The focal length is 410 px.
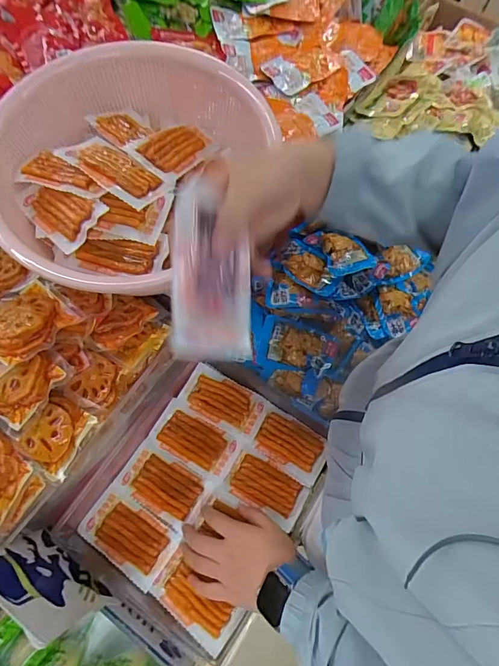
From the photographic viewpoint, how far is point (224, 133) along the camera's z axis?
20.97 inches

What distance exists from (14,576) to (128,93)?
1.829 feet

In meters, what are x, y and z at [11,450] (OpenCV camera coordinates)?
(-0.246, 0.122, 0.427)

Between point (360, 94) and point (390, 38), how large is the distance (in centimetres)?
10.7

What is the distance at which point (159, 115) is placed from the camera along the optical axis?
0.548 m

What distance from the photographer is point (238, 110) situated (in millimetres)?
499

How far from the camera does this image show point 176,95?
0.522 m

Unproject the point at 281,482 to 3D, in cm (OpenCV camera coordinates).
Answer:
(4.1, 19.6, 54.0)

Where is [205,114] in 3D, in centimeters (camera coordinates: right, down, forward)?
(-5.6, -28.1, 53.1)

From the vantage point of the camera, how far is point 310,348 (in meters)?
0.549

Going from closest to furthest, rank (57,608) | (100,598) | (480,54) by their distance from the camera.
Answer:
1. (57,608)
2. (100,598)
3. (480,54)

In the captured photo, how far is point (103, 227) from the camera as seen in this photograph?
1.522 feet

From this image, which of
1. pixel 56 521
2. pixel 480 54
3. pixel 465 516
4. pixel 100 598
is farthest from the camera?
pixel 480 54

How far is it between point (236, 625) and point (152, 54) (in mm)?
666

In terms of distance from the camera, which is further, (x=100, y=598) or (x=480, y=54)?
(x=480, y=54)

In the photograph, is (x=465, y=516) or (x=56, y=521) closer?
(x=465, y=516)

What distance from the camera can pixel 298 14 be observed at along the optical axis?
0.628 metres

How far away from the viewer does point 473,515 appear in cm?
18.3

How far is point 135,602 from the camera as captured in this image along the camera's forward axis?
489 mm

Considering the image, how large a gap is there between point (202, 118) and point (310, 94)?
17.0 centimetres

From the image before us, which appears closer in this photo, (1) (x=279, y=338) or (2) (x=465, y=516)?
(2) (x=465, y=516)

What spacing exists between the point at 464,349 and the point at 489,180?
0.563 feet

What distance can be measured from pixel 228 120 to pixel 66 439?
421mm
